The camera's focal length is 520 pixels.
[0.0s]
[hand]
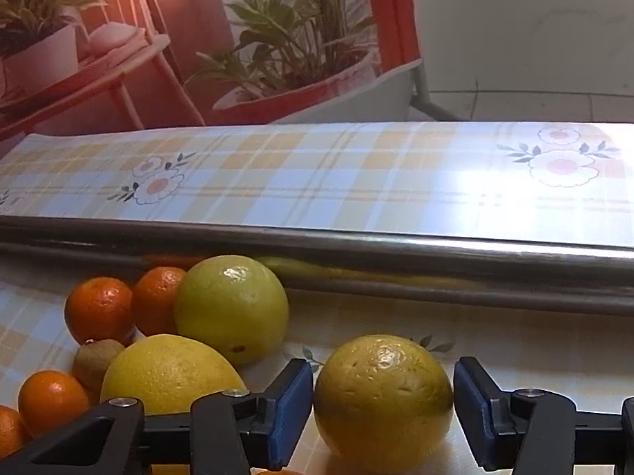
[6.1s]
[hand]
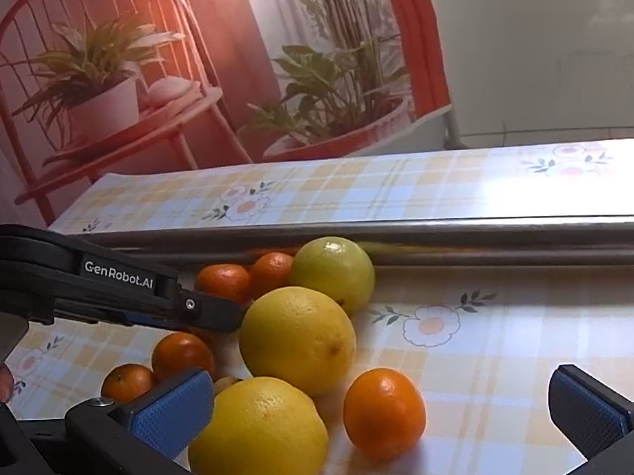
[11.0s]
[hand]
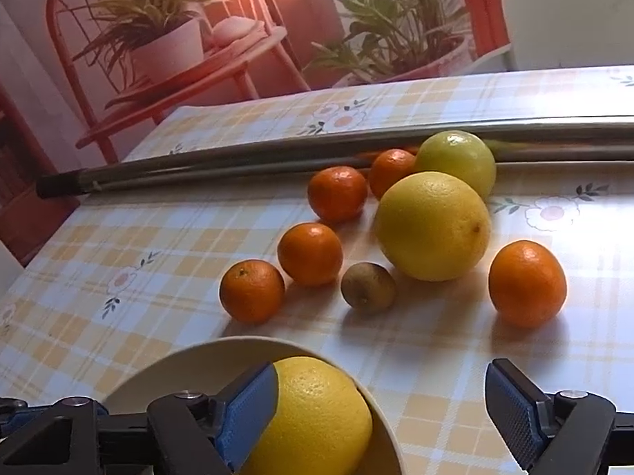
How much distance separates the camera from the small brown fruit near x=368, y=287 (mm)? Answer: 256 mm
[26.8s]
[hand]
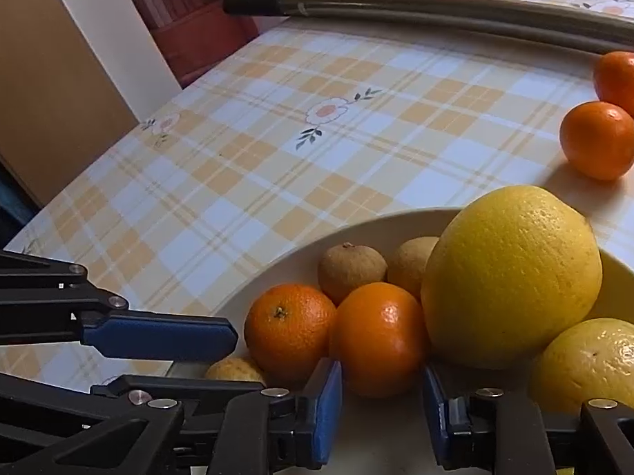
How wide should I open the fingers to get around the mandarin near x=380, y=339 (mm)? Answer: 33 mm
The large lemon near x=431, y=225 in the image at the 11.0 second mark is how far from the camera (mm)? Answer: 239 mm
